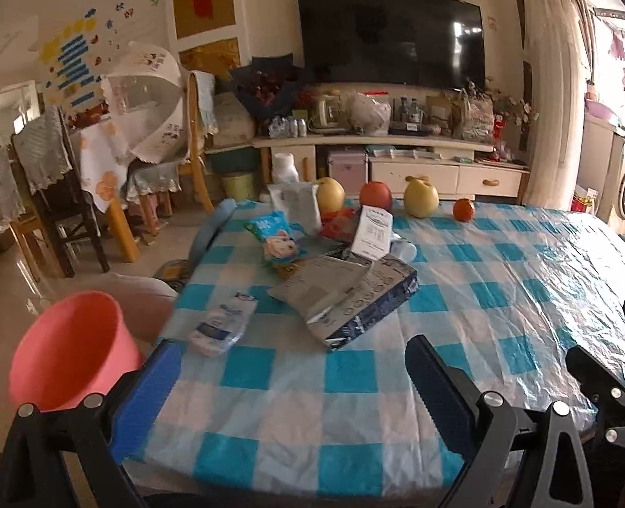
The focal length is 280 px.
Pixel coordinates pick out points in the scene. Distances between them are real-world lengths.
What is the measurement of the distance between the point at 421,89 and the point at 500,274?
158.0 cm

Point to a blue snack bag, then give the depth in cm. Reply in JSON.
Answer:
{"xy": [278, 240], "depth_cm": 44.6}

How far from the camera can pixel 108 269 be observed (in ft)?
4.080

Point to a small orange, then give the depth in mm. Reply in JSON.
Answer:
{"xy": [464, 209], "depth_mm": 535}

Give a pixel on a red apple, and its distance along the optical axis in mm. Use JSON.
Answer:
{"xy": [376, 194], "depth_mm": 552}

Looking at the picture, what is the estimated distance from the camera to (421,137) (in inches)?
56.34

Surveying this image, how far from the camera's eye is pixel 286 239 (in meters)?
0.451

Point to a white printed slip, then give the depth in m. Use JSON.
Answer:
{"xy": [372, 231], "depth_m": 0.404}

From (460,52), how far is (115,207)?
225.4 centimetres

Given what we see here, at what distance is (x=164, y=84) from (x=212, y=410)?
1.430 meters

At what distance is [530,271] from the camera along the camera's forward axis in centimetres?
39.2

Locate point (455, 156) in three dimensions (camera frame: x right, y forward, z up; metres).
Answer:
(0.881, 1.481, 0.594)

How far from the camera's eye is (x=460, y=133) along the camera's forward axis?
4.657ft

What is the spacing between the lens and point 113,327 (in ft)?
1.063

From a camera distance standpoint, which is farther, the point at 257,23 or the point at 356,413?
the point at 257,23

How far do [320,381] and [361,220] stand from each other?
0.243 meters

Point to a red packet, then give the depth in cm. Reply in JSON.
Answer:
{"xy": [337, 224], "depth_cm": 46.6}

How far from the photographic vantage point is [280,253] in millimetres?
427

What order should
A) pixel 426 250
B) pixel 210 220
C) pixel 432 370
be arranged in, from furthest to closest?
pixel 210 220 → pixel 426 250 → pixel 432 370

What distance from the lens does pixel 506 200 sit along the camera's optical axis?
160.6 centimetres

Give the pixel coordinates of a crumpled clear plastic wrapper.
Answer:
[223,322]

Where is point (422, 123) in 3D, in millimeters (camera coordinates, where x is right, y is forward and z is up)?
(697, 1517, 808)

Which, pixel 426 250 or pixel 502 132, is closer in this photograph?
pixel 426 250
